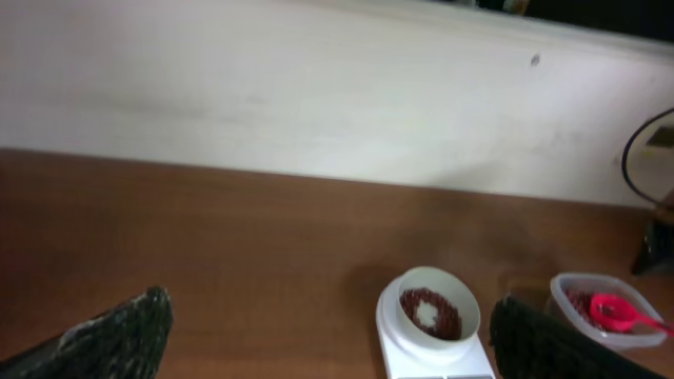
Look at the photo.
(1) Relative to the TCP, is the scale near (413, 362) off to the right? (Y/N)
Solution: Y
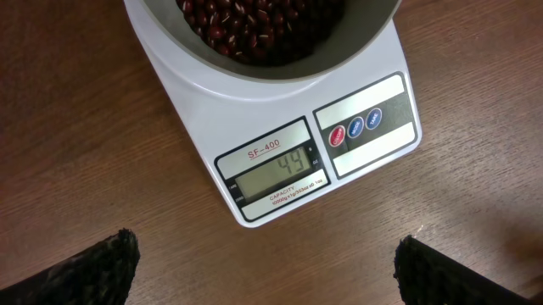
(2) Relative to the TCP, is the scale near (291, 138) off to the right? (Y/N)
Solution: Y
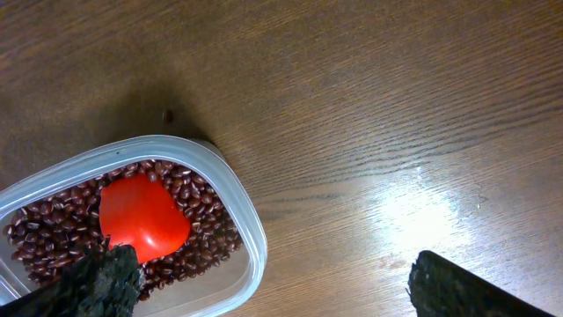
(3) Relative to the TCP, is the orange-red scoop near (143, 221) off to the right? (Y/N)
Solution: N
